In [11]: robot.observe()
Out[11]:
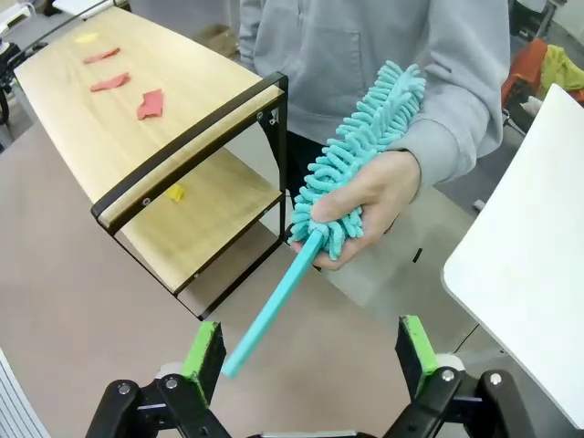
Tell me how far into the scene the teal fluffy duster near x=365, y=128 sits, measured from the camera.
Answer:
304 mm
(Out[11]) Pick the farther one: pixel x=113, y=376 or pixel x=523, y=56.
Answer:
pixel x=523, y=56
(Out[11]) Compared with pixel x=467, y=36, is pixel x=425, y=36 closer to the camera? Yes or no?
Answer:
no
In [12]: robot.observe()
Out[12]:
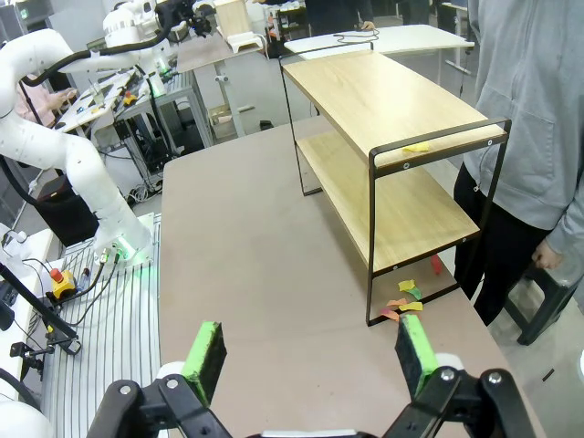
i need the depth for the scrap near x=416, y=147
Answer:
339 mm
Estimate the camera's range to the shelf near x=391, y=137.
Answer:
363 mm
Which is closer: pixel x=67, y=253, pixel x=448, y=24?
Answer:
pixel x=67, y=253
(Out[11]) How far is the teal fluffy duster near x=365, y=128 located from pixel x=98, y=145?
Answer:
254 mm
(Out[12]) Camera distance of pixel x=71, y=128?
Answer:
1941 mm
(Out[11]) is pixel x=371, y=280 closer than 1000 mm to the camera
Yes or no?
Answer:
no
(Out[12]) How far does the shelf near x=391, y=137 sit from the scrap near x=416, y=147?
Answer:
36 mm
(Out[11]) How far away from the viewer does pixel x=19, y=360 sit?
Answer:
463 mm
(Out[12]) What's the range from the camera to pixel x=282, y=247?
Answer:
736 mm
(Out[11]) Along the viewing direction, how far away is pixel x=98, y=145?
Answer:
261 mm
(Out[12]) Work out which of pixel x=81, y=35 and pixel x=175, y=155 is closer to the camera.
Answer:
pixel x=175, y=155
